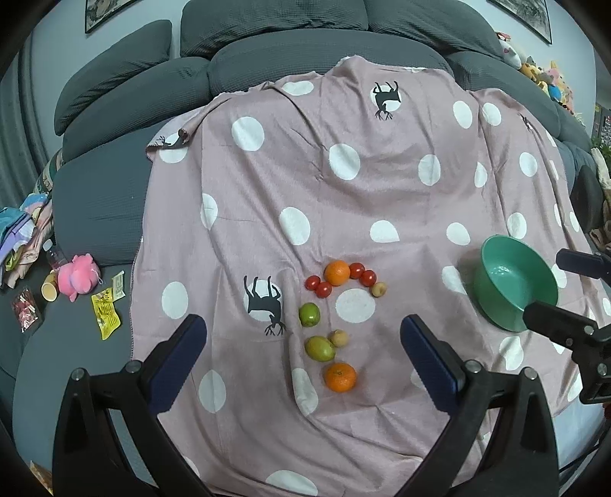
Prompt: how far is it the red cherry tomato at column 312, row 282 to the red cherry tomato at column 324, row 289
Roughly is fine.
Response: 1 inch

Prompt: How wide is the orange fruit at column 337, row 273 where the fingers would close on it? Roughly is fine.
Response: 2 inches

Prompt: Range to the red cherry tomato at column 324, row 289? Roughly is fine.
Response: 16 inches

